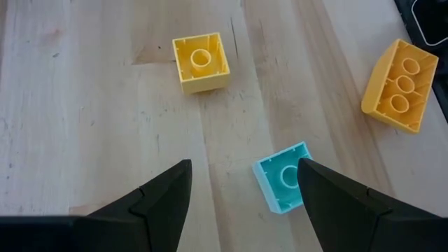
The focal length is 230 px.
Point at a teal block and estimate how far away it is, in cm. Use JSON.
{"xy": [281, 180], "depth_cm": 13.0}
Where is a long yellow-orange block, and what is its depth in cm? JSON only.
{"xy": [400, 85], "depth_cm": 15.7}
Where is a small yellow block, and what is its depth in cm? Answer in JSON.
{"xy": [201, 63], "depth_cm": 15.0}
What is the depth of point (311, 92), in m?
0.171
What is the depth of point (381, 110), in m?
0.151
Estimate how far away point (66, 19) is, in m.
0.169
